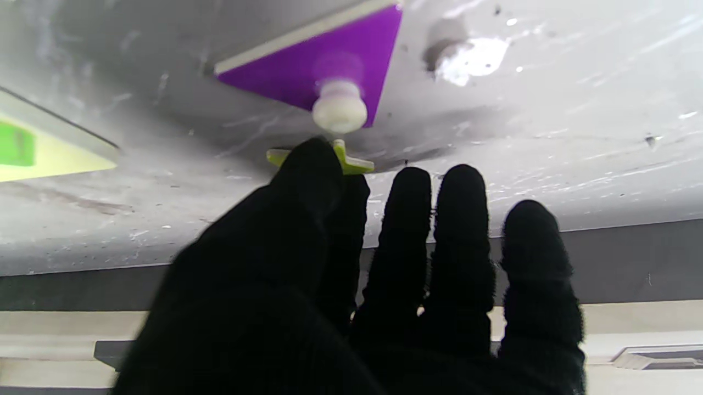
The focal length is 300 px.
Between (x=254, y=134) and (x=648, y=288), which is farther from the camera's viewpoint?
(x=648, y=288)

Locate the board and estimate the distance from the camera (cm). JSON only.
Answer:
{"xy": [49, 156], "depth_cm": 9.5}

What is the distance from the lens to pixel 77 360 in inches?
16.79

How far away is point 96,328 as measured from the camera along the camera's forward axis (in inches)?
17.12

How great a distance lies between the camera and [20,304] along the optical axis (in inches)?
18.16

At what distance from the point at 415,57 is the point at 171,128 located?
7.8cm

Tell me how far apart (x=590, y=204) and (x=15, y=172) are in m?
0.341

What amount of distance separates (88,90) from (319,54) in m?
0.063

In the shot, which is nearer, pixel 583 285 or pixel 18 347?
pixel 583 285

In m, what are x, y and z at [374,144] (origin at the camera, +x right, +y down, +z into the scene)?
(0.008, -0.019, 0.115)

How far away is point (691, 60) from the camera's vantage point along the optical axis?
0.079 metres

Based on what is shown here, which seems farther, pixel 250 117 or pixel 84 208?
pixel 84 208

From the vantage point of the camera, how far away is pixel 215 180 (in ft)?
0.461

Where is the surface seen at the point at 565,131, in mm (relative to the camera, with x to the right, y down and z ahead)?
(81, -24, 115)

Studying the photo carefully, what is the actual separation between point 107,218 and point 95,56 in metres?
0.170

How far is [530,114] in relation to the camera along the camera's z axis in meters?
0.102

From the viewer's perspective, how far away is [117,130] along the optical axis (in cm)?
9.5

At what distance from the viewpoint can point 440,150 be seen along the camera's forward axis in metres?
0.124
